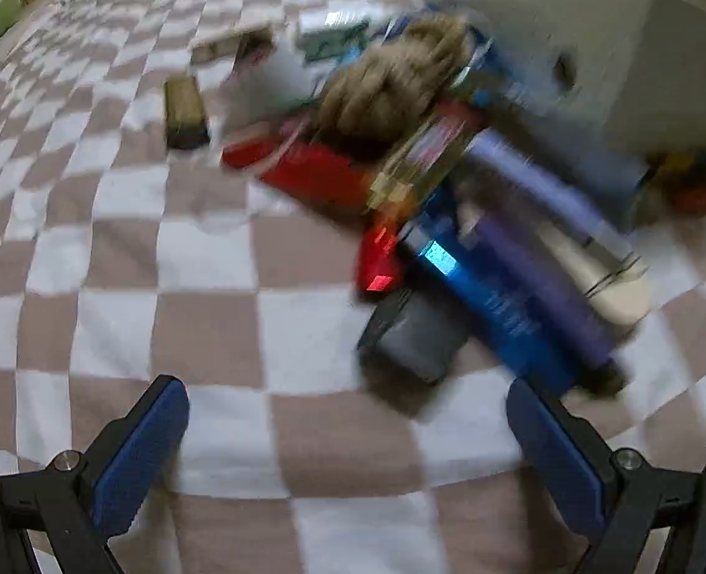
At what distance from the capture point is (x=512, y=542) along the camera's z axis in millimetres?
89

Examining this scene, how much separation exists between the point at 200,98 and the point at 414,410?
0.665 feet

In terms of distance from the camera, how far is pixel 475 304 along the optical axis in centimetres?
12.0

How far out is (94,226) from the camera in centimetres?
14.9

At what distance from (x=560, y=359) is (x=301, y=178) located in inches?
4.70

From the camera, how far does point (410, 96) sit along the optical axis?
0.460 feet

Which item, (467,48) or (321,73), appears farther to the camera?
(321,73)

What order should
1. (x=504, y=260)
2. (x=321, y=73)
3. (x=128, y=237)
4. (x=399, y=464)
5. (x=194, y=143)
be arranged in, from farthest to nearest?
(x=321, y=73) → (x=194, y=143) → (x=128, y=237) → (x=504, y=260) → (x=399, y=464)

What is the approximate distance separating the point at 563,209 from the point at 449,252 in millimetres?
49

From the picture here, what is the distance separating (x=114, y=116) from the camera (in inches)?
7.64

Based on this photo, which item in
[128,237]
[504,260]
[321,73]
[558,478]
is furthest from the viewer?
[321,73]

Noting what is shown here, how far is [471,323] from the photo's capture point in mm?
121

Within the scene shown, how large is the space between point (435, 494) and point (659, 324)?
115 millimetres

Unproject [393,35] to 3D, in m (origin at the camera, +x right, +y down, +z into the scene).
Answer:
(0.029, -0.171, 0.220)

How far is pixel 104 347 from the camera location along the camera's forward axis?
0.123 meters

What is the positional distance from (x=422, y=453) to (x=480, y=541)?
0.113 ft

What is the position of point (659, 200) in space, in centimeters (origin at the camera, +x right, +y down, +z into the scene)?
(16.5, -4.4, 15.2)

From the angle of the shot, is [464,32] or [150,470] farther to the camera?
[464,32]

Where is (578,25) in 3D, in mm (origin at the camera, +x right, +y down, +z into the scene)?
(99, -111, 114)

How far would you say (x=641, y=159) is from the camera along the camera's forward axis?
0.150m

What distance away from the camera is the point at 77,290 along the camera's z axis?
13.5cm

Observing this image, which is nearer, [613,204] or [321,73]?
[613,204]

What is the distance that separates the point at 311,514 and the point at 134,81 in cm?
28.8
